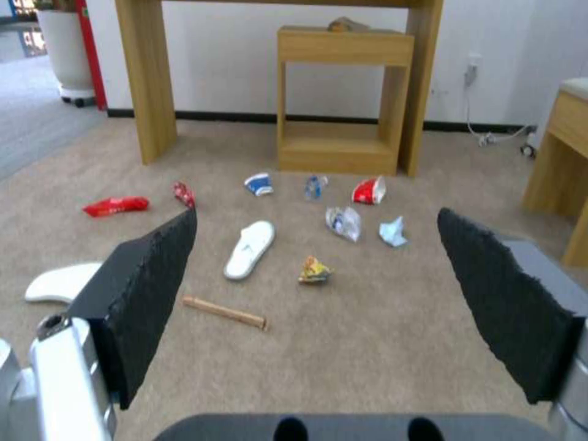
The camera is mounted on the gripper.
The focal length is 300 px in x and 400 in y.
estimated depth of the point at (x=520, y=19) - 1.69 meters
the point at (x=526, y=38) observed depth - 1.72 meters
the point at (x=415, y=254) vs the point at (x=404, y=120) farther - The point at (x=404, y=120)
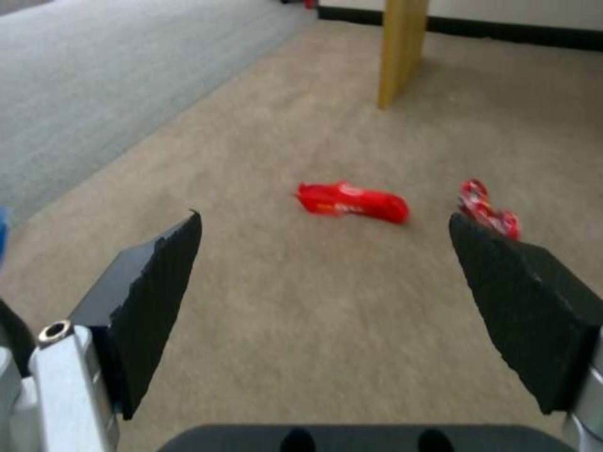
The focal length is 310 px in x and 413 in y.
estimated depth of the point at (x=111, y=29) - 1.71 meters
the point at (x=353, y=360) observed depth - 0.42 meters
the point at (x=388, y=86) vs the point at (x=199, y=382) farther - The point at (x=388, y=86)
